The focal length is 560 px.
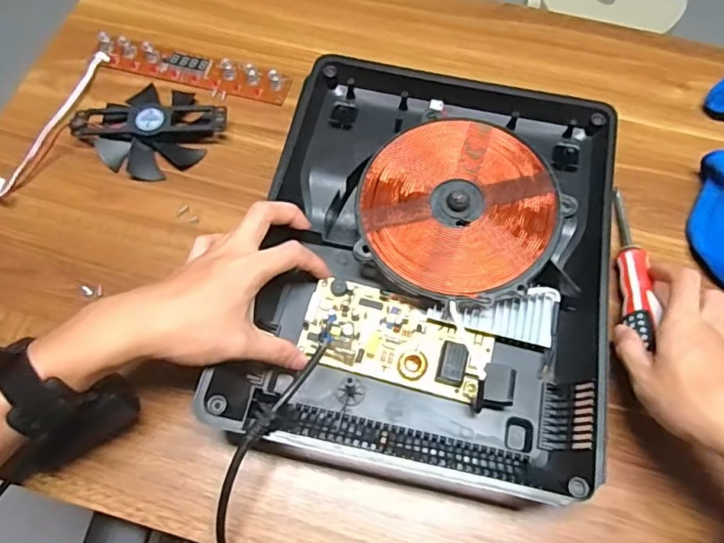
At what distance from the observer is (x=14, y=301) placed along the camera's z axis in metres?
0.472

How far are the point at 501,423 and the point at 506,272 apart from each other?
0.368 feet

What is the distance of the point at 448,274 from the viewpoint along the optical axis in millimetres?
420

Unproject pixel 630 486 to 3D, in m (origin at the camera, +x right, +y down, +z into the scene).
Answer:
(0.198, 0.159, 0.409)

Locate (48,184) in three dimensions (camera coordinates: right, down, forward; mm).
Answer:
(-291, -81, 520)

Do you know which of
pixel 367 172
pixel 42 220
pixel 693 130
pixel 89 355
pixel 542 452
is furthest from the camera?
pixel 693 130

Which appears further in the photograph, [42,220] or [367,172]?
[42,220]

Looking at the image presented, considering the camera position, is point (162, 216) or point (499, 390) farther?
point (162, 216)

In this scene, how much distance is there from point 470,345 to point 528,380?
0.051 m

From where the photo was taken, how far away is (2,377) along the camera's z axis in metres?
0.316

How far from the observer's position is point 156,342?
0.353 metres

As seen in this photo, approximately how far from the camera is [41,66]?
580 millimetres

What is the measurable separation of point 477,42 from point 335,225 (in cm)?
28.4

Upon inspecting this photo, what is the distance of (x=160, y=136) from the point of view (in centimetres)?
52.3

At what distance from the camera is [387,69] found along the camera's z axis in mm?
524

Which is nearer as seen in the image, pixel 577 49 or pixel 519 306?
pixel 519 306

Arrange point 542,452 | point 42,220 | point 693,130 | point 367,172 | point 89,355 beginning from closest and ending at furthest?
point 89,355, point 542,452, point 367,172, point 42,220, point 693,130

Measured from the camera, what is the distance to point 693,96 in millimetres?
572

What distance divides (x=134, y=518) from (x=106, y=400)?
95 millimetres

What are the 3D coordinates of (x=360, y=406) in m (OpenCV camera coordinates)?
(-0.001, 0.100, 0.413)

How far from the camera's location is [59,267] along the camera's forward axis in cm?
48.2

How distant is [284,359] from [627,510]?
0.893 ft

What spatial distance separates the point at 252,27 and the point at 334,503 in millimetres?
494
